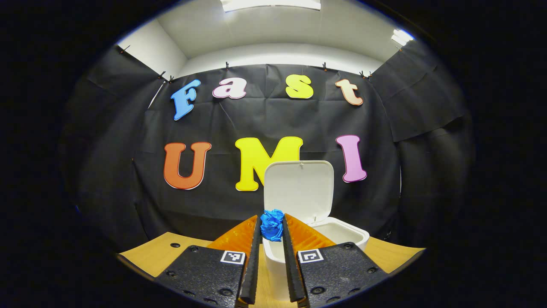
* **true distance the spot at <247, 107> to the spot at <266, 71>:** 0.376 m
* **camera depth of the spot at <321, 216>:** 0.307 m
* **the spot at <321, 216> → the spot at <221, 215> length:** 0.445 m
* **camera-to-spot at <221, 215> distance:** 0.538 m
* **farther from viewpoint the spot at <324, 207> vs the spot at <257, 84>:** the spot at <257, 84>
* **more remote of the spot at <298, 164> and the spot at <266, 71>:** the spot at <266, 71>
